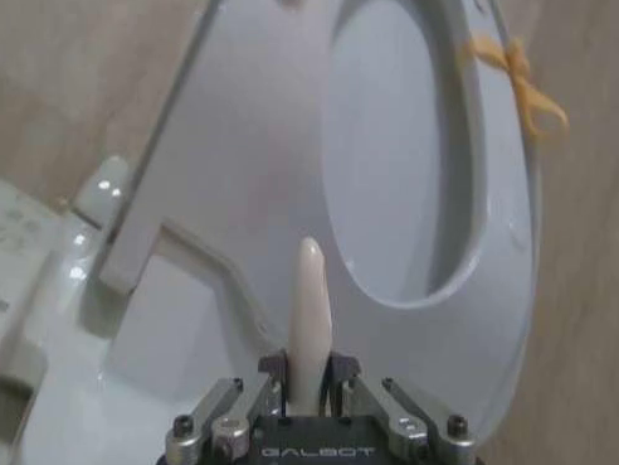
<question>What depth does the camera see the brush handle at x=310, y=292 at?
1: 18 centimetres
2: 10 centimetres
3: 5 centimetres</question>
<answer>1</answer>
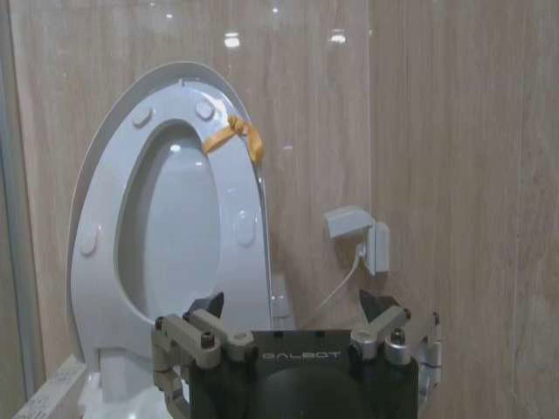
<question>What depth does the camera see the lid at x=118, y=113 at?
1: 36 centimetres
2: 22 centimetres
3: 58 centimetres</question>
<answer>3</answer>
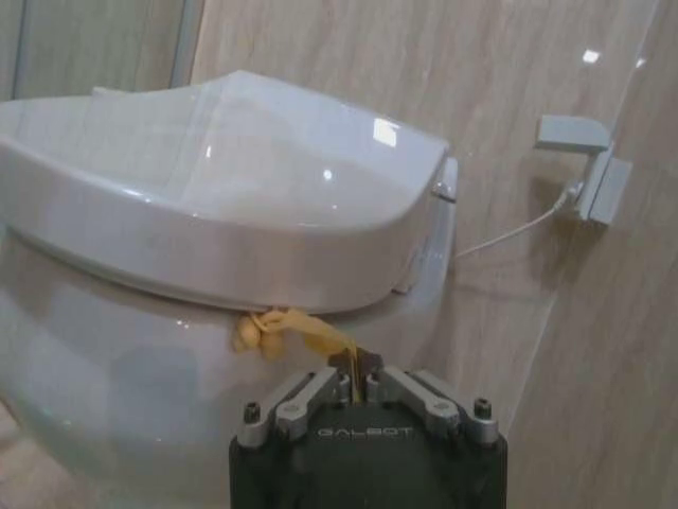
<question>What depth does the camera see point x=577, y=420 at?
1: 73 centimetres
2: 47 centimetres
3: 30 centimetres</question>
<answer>2</answer>
